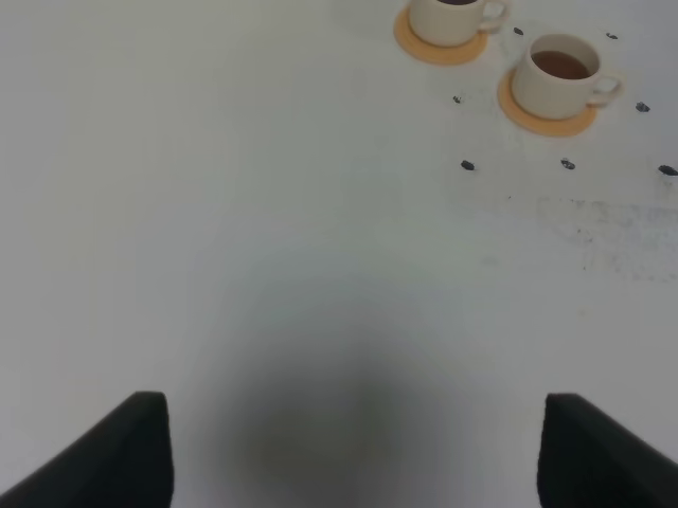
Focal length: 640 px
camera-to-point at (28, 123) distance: 42.3 centimetres
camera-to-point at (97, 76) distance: 45.4 centimetres
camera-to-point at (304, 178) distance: 40.9 centimetres
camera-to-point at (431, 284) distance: 36.6 centimetres
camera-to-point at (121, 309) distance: 34.5 centimetres
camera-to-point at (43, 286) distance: 35.1 centimetres
